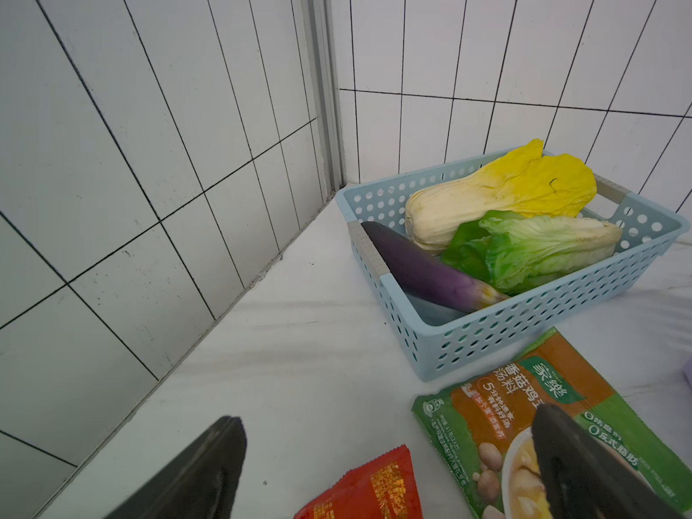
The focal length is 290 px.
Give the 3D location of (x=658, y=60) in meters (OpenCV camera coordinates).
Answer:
(0.342, -0.205, 0.288)

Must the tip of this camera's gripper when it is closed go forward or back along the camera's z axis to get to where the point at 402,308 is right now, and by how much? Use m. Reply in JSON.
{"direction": "forward", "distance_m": 0.109}

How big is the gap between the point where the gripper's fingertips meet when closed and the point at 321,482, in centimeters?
14.9

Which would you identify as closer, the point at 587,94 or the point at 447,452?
the point at 447,452

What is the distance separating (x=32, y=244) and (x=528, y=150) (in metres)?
0.45

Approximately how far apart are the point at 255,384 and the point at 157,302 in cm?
12.4

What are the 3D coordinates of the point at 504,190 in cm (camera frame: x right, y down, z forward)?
(17.7, -7.1, 31.0)

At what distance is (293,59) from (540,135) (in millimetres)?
349

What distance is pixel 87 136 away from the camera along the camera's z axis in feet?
0.75

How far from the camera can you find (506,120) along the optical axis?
38.5 cm

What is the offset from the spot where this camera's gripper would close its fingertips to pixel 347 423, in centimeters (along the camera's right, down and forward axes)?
(-0.7, 7.1, 13.8)

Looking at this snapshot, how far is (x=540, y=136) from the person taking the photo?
14.83 inches

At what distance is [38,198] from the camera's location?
0.21 m

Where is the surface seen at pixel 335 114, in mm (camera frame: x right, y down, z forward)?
(-13, -219, 475)

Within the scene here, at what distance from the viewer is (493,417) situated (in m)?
0.21

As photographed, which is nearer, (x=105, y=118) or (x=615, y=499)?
(x=615, y=499)

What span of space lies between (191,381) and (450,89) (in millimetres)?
449

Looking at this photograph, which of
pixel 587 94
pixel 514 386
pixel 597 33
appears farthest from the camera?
pixel 587 94

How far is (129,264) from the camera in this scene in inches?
10.62

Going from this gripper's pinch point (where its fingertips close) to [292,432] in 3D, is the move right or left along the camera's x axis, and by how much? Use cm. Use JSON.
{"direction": "left", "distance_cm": 4.9}

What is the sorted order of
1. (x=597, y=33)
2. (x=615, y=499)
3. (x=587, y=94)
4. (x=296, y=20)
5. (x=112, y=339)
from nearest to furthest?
(x=615, y=499) → (x=112, y=339) → (x=597, y=33) → (x=587, y=94) → (x=296, y=20)

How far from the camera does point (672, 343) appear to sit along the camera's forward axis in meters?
0.25

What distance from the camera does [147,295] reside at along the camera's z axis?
11.34 inches

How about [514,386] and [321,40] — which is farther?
[321,40]

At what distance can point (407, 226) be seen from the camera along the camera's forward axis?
0.35 metres

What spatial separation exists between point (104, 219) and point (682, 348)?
0.51 metres

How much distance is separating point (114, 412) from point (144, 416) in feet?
0.14
